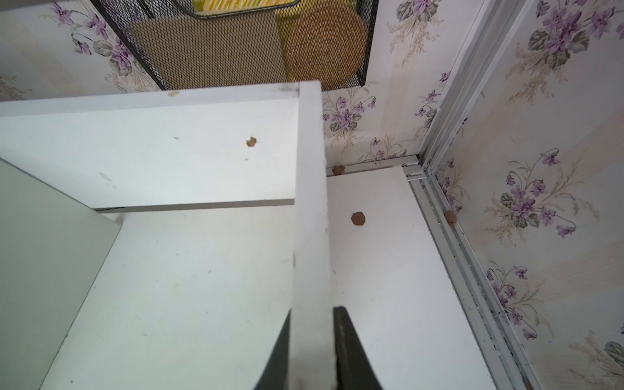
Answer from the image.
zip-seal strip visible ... Nope.
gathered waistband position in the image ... No gathered waistband in this image.
